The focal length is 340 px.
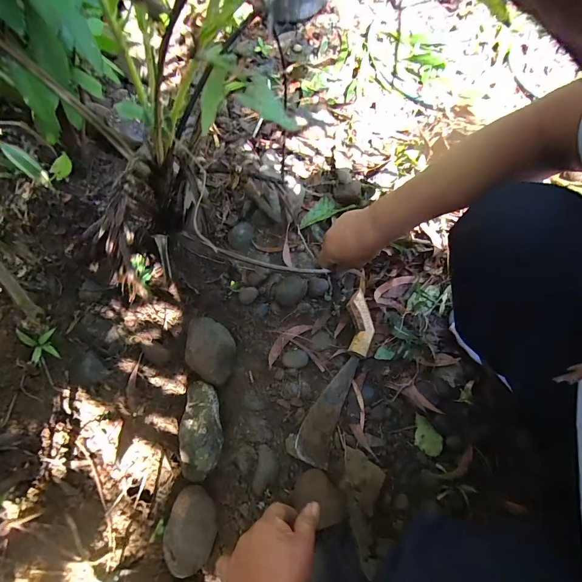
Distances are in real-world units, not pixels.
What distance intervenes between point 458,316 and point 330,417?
0.256 meters

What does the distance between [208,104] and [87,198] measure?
1.220ft

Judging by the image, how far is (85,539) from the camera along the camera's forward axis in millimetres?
417

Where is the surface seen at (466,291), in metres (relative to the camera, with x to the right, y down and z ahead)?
(0.264, 0.000, 0.511)

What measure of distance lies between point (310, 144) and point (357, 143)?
0.114 metres

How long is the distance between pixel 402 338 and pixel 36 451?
576mm

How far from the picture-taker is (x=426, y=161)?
2.261 feet

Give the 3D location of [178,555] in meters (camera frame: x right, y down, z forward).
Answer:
(-0.142, 0.334, 0.430)

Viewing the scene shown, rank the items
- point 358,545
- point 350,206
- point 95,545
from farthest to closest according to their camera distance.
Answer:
point 350,206, point 358,545, point 95,545

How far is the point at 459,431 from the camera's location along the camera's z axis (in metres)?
0.539

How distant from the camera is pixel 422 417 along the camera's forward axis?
1.797 feet

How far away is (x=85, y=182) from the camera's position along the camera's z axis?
2.212 ft

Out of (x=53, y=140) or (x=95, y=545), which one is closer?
(x=95, y=545)

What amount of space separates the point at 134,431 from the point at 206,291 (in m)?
0.260

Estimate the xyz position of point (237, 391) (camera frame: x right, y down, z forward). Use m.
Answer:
(-0.090, 0.170, 0.575)

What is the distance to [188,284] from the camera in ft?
2.112

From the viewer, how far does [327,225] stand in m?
0.690

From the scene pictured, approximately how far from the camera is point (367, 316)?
1.969ft

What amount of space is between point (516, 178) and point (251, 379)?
45.9 centimetres

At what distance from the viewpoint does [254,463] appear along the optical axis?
0.516m

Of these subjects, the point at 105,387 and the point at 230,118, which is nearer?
the point at 105,387

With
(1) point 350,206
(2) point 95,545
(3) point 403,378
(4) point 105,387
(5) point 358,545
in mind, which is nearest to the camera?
(2) point 95,545

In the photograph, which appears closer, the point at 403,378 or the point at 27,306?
the point at 27,306
